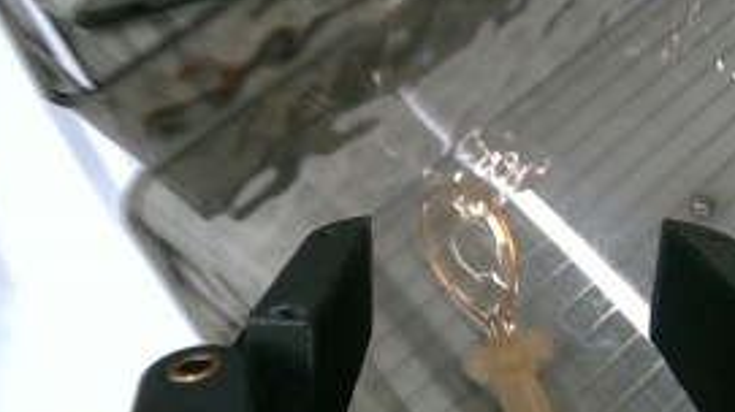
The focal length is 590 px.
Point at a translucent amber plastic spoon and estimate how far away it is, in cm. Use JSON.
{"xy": [465, 231], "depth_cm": 19.8}
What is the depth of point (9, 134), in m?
0.25
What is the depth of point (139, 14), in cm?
26.8
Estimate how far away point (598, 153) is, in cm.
20.5
